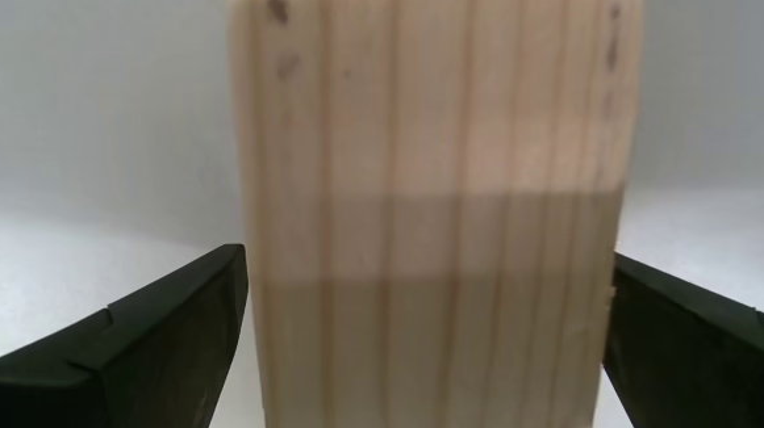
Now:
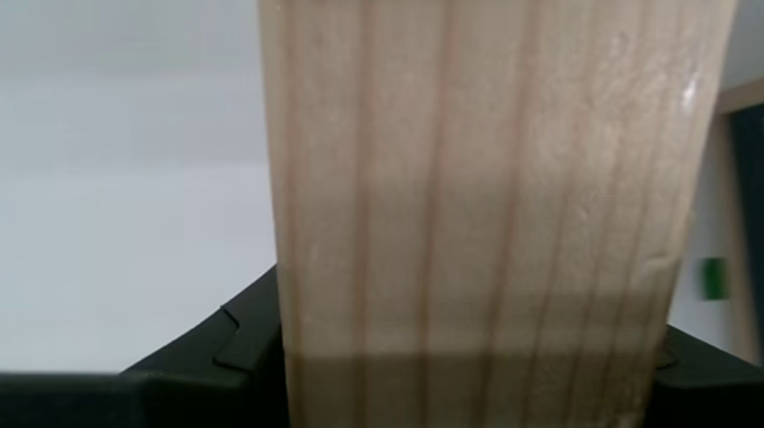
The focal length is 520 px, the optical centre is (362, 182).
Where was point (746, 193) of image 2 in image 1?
out of view
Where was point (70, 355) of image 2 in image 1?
out of view
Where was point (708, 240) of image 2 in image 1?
out of view
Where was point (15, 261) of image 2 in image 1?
out of view
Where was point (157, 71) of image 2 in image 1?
out of view
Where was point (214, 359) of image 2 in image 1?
on the gripper
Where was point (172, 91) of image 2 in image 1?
out of view
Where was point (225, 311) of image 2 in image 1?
on the gripper
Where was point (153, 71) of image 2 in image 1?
out of view
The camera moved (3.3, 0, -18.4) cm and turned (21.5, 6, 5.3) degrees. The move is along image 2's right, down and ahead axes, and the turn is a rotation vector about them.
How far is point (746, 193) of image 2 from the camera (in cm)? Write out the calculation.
Match in image 1: out of view, so can't triangulate
Estimated depth ≈ 28.9 cm
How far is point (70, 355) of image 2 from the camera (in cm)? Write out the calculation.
Match in image 1: out of view, so can't triangulate
Estimated depth ≈ 27.4 cm
